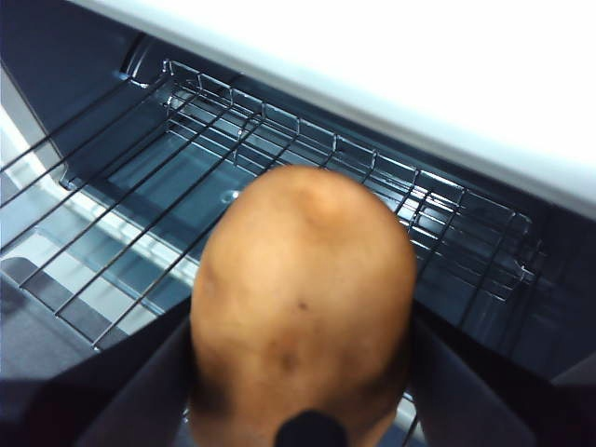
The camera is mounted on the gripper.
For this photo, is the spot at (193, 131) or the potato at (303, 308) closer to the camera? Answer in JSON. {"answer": "potato at (303, 308)"}
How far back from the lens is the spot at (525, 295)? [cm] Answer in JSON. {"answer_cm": 27.7}
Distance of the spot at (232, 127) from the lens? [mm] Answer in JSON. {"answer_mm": 350}
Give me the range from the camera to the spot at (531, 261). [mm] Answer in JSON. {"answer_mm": 286}
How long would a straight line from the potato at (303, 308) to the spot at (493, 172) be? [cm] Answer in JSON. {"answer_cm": 4.8}
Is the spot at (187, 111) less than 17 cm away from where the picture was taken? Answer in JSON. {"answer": false}
